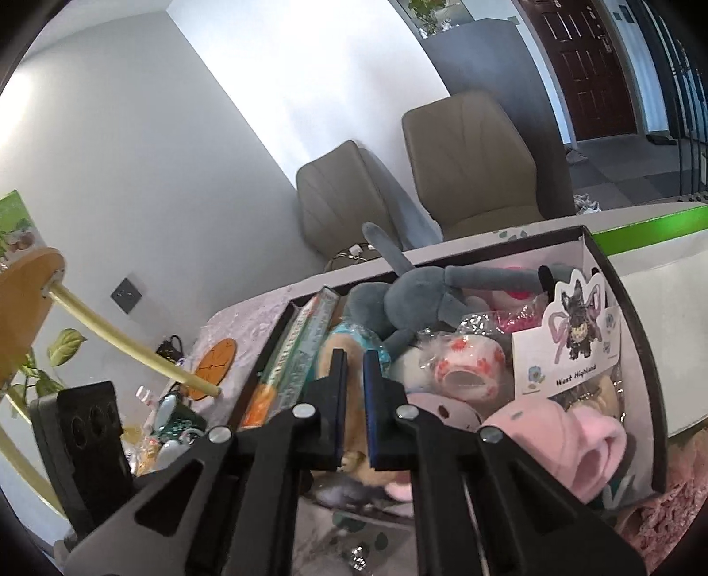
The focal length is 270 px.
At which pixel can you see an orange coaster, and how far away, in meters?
(217, 363), 0.563 meters

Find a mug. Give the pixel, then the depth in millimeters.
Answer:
[177, 417], 365 millimeters

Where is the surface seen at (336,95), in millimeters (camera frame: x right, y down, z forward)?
(-79, -806, 928)

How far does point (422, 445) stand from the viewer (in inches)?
2.43

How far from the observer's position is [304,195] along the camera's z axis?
1.228 meters

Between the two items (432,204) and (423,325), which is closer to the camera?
(423,325)

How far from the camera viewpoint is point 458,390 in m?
0.136

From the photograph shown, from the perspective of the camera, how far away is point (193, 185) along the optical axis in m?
0.857

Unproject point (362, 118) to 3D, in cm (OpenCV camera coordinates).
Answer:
(2.9, -71.2, 97.8)

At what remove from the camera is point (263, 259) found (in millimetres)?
1107

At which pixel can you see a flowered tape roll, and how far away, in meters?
(465, 368), 0.133 meters

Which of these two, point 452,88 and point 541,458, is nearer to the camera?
point 541,458

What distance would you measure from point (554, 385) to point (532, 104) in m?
1.103

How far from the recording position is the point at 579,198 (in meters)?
1.176

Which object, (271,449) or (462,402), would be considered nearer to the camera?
(271,449)

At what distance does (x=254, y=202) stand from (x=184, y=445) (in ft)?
3.434

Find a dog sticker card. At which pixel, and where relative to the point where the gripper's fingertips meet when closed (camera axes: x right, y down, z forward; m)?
[571, 341], offset (0.115, -0.008, -0.019)

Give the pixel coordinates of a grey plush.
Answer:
(421, 306)

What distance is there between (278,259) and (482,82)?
3.745 ft

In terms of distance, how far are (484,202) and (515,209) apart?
12.6 cm

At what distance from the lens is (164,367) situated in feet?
1.278

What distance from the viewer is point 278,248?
1.191 meters
